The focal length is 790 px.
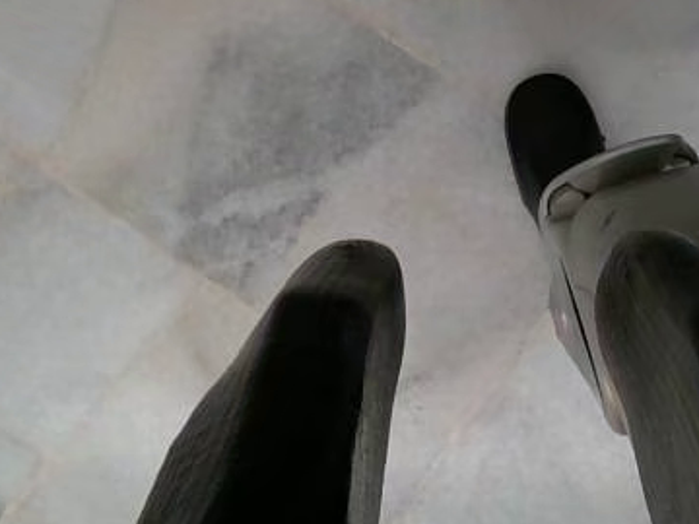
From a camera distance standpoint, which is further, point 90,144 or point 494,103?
point 90,144

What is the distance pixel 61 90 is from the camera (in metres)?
0.700

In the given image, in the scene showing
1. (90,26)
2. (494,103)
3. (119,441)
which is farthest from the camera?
(119,441)

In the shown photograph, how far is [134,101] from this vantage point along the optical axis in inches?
27.03

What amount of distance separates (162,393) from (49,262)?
0.152 metres

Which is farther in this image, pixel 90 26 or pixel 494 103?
pixel 90 26

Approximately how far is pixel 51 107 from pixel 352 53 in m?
0.267

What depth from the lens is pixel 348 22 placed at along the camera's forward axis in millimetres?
632

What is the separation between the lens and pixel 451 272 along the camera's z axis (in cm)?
65.3

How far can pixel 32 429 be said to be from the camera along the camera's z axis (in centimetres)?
77.3

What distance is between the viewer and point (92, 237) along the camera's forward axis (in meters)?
0.720

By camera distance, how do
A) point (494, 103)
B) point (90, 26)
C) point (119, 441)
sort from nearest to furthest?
point (494, 103) → point (90, 26) → point (119, 441)

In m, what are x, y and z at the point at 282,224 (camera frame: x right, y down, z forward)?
(-0.055, -0.033, 0.678)

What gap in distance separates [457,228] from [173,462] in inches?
23.06

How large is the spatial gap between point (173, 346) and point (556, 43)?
1.368 feet

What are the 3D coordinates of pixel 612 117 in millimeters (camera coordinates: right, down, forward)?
(207, -114, 600)

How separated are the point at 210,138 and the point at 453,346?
10.55 inches

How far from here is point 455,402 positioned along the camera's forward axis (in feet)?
2.215

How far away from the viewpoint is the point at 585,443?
2.153ft

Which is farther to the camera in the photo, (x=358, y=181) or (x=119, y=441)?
(x=119, y=441)

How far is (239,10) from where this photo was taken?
25.60 inches

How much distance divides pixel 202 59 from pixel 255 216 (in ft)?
0.450

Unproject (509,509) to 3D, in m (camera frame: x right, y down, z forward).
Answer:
(0.138, 0.213, 0.684)
